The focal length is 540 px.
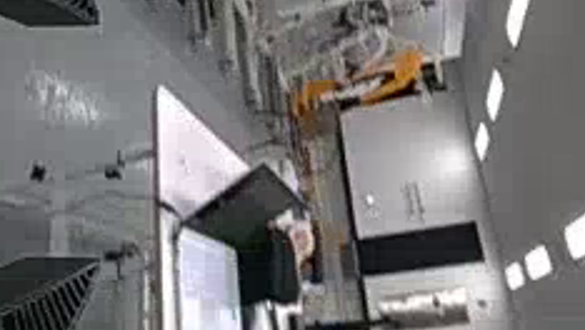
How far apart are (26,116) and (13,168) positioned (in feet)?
0.673

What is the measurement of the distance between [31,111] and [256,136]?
3.006 m

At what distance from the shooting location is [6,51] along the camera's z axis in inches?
68.77

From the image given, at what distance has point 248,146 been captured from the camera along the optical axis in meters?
4.493

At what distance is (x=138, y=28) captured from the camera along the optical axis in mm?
2806

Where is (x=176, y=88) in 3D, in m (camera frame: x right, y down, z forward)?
(-0.685, -0.450, 3.159)

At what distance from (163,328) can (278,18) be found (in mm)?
4708

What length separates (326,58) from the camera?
542.3cm

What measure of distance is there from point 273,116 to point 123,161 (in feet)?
13.488

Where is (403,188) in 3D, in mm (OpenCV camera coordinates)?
(1665, 349, 8238)

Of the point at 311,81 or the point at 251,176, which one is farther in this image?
the point at 311,81

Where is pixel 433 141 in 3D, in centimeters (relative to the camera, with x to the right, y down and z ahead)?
(212.4, -36.7, 823.4)

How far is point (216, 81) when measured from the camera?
394.0 cm

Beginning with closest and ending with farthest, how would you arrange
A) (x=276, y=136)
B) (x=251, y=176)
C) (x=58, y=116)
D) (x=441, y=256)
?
(x=251, y=176), (x=58, y=116), (x=276, y=136), (x=441, y=256)

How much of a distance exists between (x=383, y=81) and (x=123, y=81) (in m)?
3.959

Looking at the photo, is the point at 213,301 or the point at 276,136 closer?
the point at 213,301

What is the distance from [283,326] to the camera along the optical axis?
182.1 cm

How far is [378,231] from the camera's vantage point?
27.073 ft

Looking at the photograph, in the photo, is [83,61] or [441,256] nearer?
[83,61]

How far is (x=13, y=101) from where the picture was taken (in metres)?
1.745

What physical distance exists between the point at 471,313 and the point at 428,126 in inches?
110.75

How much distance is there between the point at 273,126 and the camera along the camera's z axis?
17.572ft

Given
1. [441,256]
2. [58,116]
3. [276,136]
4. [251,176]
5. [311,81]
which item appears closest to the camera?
[251,176]
